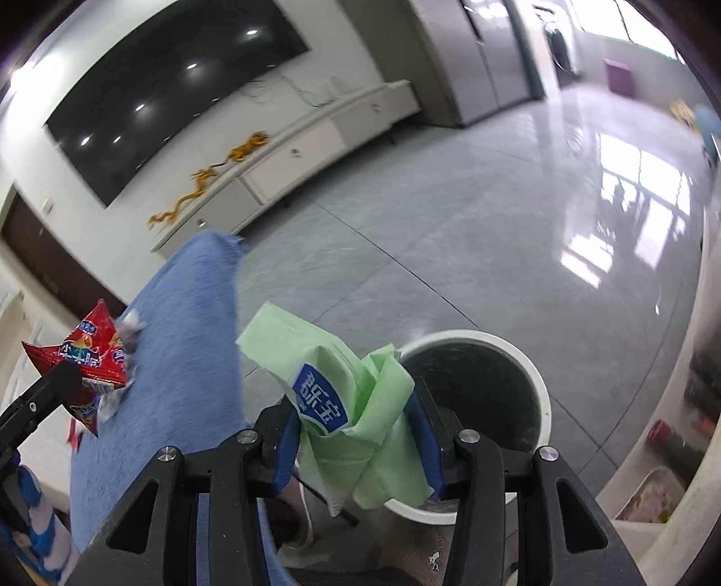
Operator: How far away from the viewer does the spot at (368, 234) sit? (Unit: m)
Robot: 1.045 m.
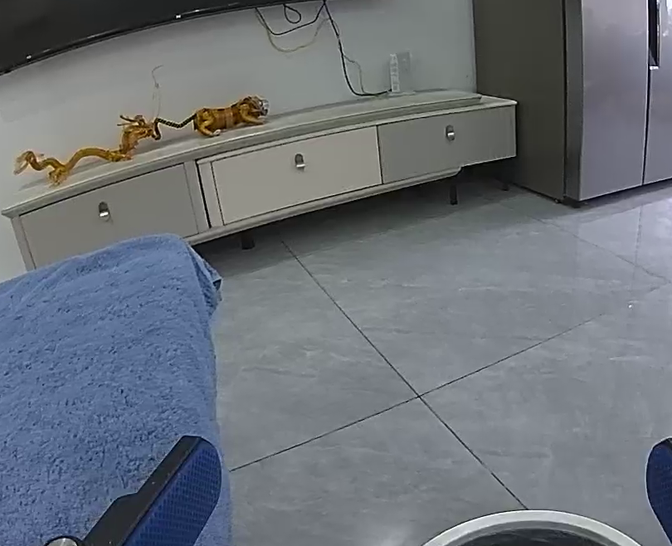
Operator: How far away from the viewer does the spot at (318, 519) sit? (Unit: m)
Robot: 0.743 m.
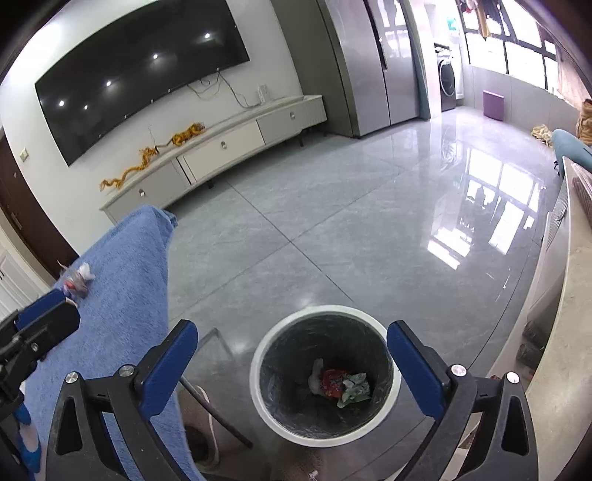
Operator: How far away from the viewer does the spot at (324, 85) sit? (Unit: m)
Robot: 1.373 m.
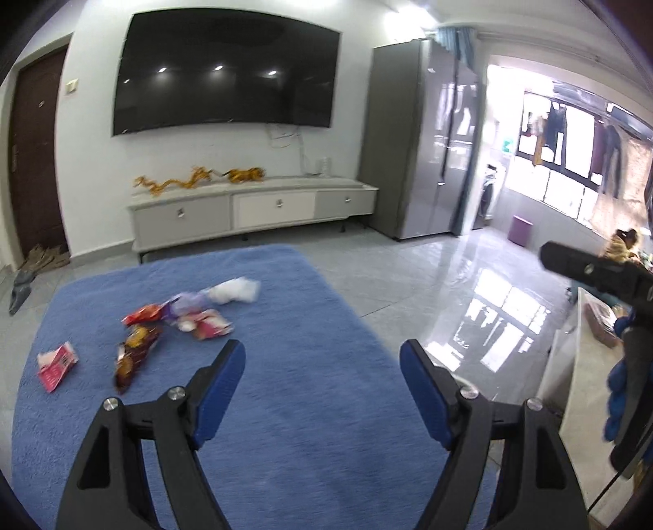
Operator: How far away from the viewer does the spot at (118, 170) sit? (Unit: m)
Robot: 1.072 m.
